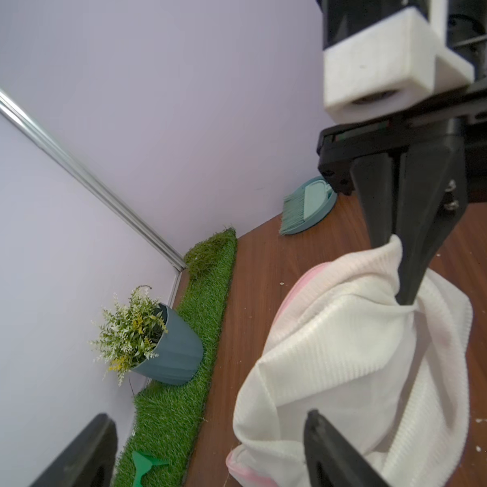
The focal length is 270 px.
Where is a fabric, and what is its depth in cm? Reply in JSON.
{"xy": [361, 357], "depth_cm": 12.9}
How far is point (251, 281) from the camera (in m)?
0.61
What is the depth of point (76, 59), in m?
0.53
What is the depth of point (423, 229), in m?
0.14
